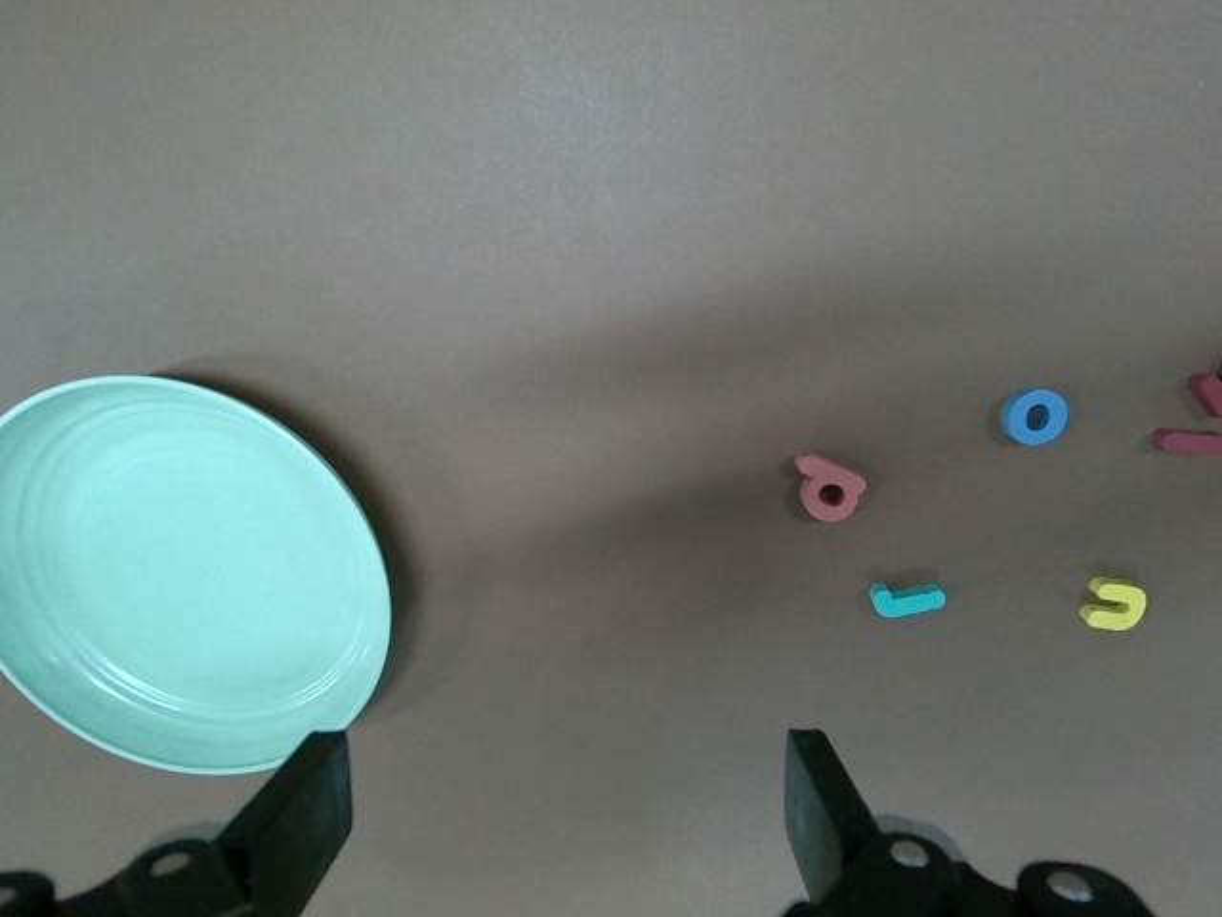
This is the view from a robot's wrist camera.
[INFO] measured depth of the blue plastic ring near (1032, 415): 315 millimeters
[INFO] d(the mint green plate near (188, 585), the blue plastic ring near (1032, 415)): 392 millimeters
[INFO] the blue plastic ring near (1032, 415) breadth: 28 millimeters
